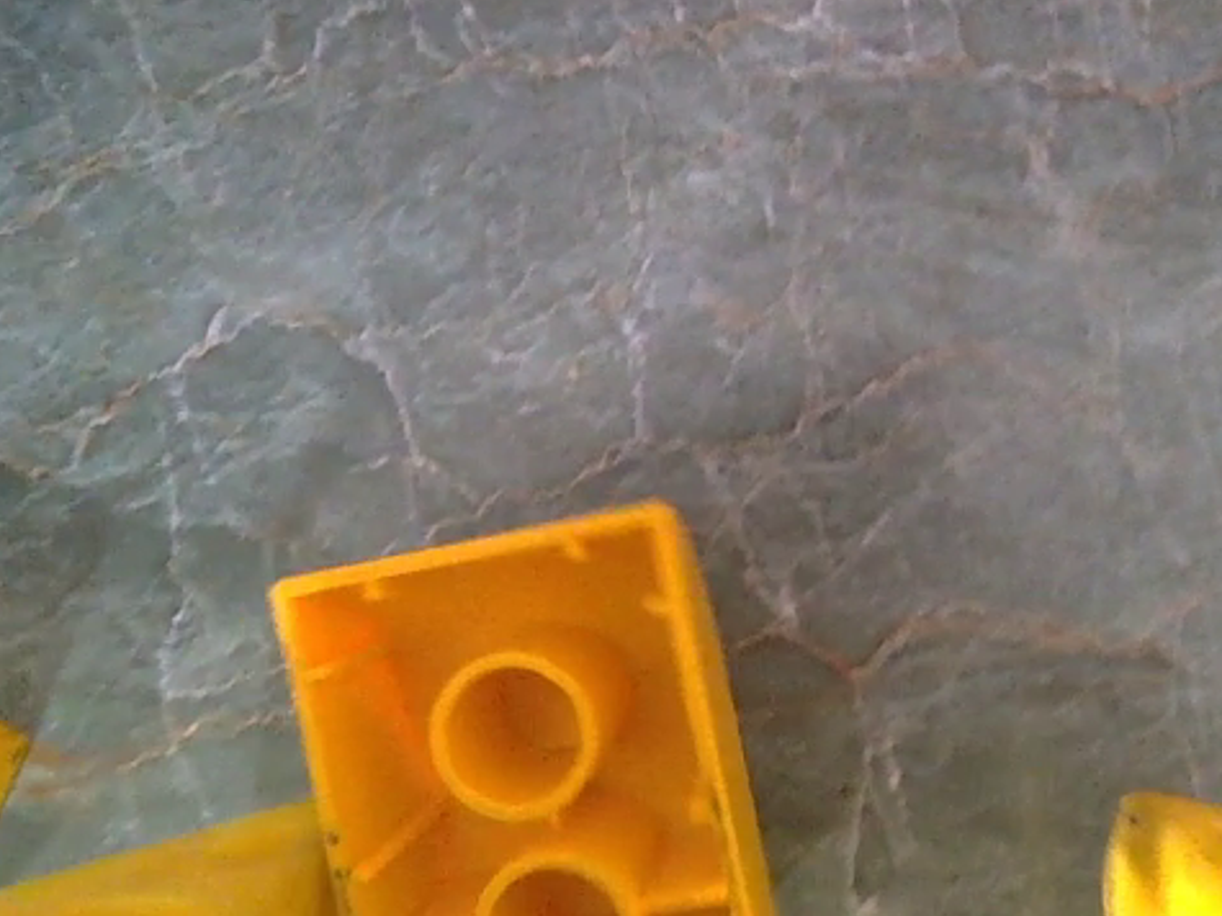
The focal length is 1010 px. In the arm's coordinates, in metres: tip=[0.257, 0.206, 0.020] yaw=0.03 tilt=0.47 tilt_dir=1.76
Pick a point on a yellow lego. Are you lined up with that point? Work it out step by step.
Yellow lego: pixel (533, 809)
Where the gripper would land: (752, 843)
Gap right in the picture ~ -0.016 m
Gap up in the picture ~ 0.008 m
Picture right, in the arm's axes = (cos(yaw), sin(yaw)) = (cos(0.03), sin(0.03)) = (1.000, 0.030)
Picture up, in the arm's axes = (-sin(yaw), cos(yaw)) = (-0.030, 1.000)
Move = gap right * picture right + gap up * picture up = -0.016 * (1.000, 0.030) + 0.008 * (-0.030, 1.000) = (-0.016, 0.008) m
Goal = tip + move = (0.257, 0.206) + (-0.016, 0.008) = (0.241, 0.214) m
Distance to move = sqrt((-0.016)**2 + 0.008**2) = 0.018 m
Lined up (within 0.02 m)? 0.018 < 0.02, so yes
